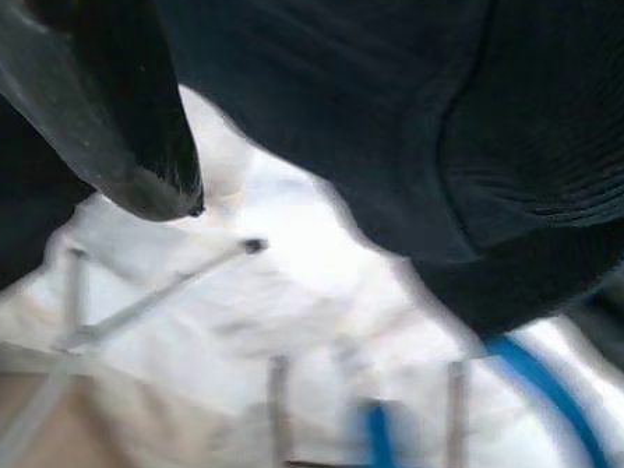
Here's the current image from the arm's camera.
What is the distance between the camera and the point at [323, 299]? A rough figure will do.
42 in
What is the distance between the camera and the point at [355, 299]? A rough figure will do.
42 in
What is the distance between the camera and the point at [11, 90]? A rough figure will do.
3 in
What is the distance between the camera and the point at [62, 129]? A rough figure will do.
3 in
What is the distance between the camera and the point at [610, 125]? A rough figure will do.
3 in
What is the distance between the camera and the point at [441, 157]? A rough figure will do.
4 in
